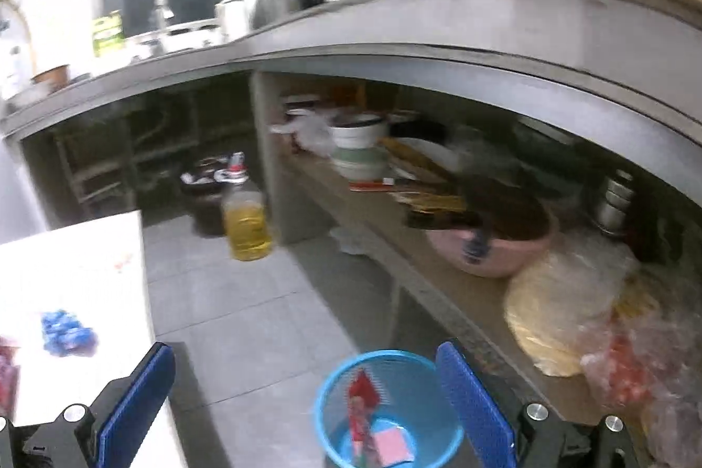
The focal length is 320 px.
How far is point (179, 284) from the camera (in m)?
1.142
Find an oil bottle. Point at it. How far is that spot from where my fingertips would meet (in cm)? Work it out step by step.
Where the fingertips would meet: at (306, 344), depth: about 12.9 cm
Oil bottle: at (244, 213), depth: about 115.7 cm
Ahead = object depth - fingertip depth = 115.7 - 12.9 = 102.8 cm
Right of the fingertips: about -21.9 cm
Down from the fingertips: about -18.7 cm
Distance = sqrt(ahead^2 + right^2 + down^2) = sqrt(102.8^2 + (-21.9)^2 + (-18.7)^2) = 106.8 cm
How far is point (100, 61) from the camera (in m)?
1.219
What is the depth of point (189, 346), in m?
0.896
